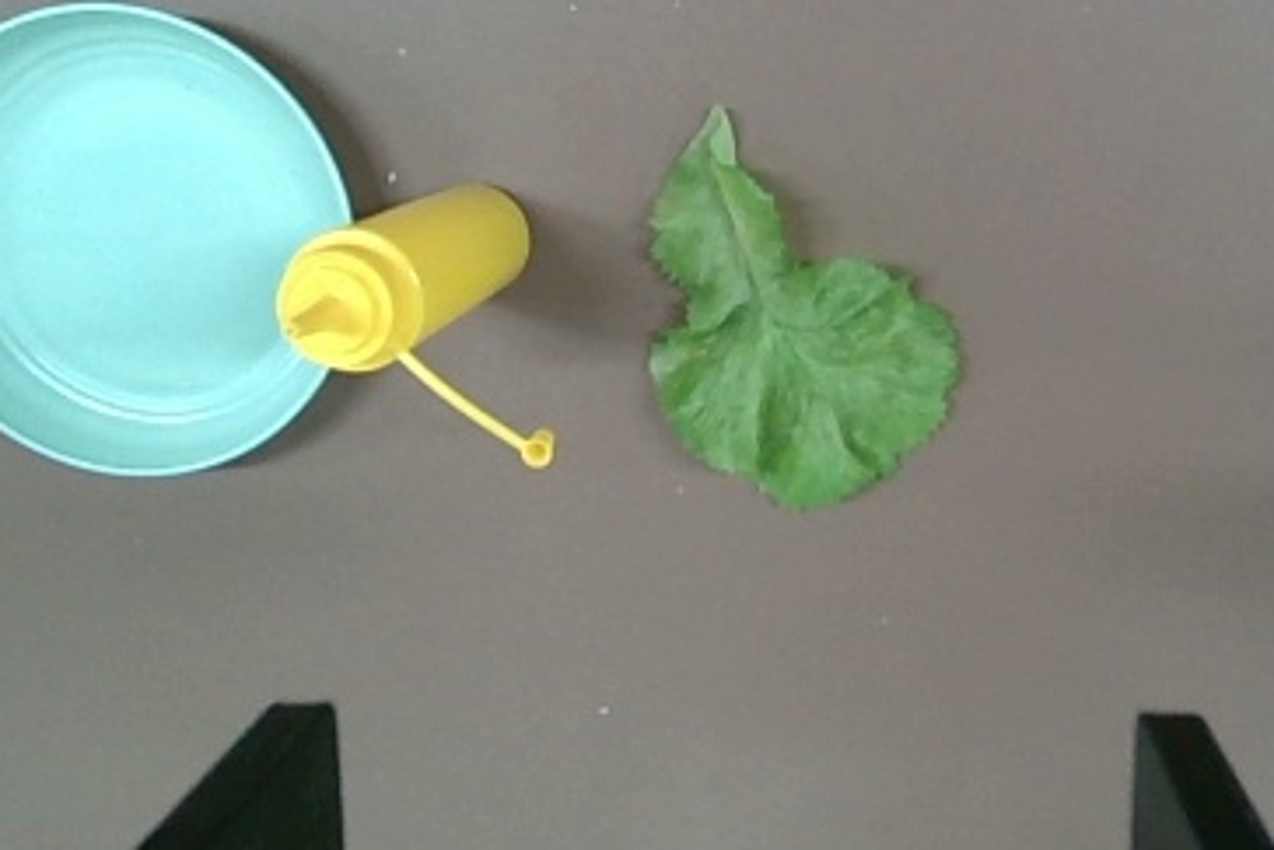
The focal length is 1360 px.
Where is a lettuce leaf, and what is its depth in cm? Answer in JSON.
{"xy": [803, 376], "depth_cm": 57.3}
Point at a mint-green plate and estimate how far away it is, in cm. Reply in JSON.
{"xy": [110, 183], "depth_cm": 57.2}
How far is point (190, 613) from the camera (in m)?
0.61
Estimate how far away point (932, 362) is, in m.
0.57
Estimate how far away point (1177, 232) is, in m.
0.56
